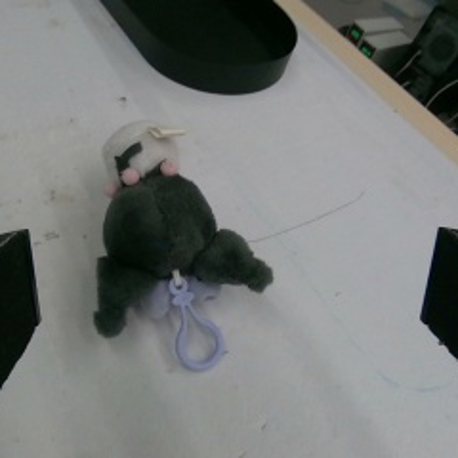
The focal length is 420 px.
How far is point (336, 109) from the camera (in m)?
0.384
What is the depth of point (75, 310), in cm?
23.4
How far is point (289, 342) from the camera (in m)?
0.242
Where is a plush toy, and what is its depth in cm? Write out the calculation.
Location: (166, 243)
Endpoints: (103, 230), (244, 239)
Apparent span = sqrt((244 - 103)^2 + (239 - 230)^2) = 141 px
Actual span: about 7.7 cm
Depth = focal length * actual span / apparent span = 420 * 7.7 / 141 = 22.9 cm
